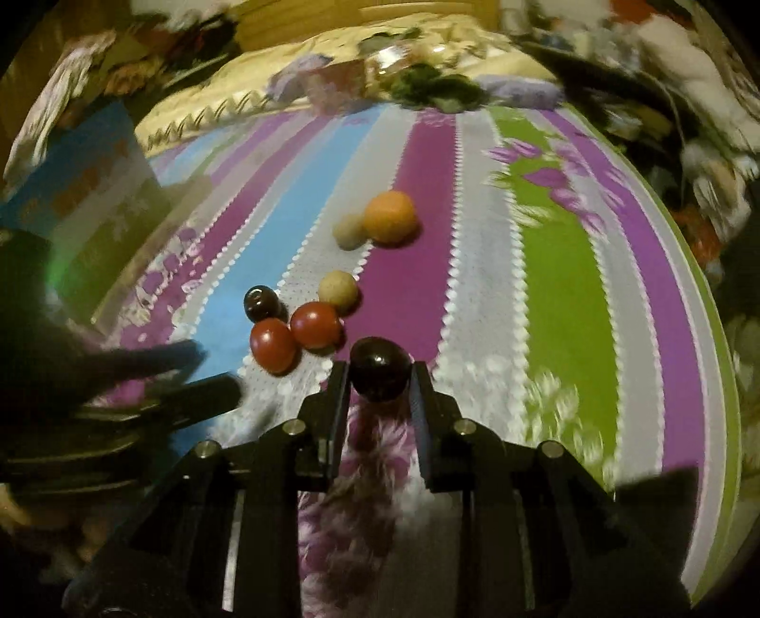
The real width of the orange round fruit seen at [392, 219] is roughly 3.9 cm.
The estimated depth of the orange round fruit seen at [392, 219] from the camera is 20.1 cm.
